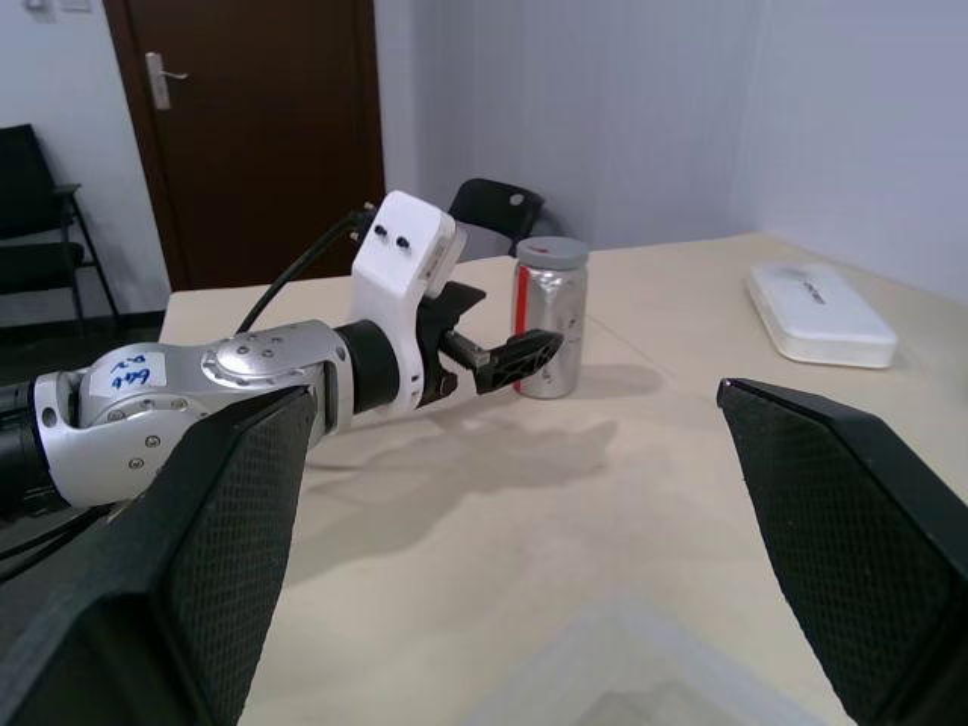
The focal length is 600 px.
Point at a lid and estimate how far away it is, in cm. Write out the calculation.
Location: (552, 253)
Opposite edges: (516, 253), (589, 253)
Apparent span = 589 - 516 = 73 px
Actual span: about 4.9 cm
Distance = focal length * actual span / apparent span = 600 * 4.9 / 73 = 40.3 cm
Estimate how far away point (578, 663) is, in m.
0.24
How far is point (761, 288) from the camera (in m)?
0.59
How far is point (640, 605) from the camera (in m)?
0.26
